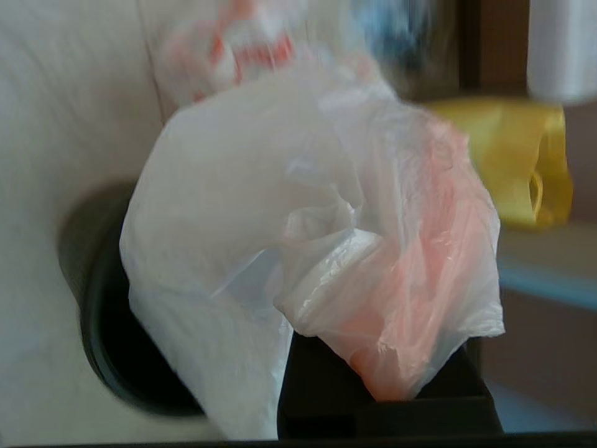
Q1. Give the depth of point (x=528, y=183) relative to the camera. Measure in centimeters. Roughly is fine.
A1. 63 centimetres

Q2. Please report the distance between the lens and point (x=26, y=83). Measure in centimeters. Roughly is fine.
A2. 52 centimetres

Q3. How far does point (x=532, y=377) lie from the point of view of this shot? Measure in centimeters. Roughly is fine.
A3. 105 centimetres

Q4. Point (x=89, y=76) — depth? Measure in centimeters. Roughly is fine.
A4. 56 centimetres

Q5. Tell me the distance from the camera to point (x=25, y=409). Measure in centimeters. Roughly is fine.
A5. 58 centimetres

Q6. What is the direct line distance between point (x=55, y=204) and point (x=26, y=83)? Measure in centimeters. Roughly is fine.
A6. 16 centimetres

